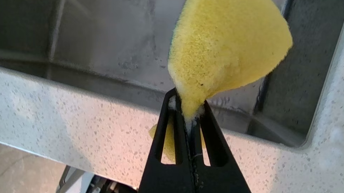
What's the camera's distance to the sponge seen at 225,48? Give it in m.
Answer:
0.10 m
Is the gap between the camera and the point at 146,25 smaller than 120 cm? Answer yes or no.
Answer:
yes
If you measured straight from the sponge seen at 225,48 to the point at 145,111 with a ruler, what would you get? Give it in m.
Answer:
0.20 m
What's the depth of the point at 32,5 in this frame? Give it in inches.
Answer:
17 in
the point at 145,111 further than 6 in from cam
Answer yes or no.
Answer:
yes
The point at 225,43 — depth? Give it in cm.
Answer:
10 cm
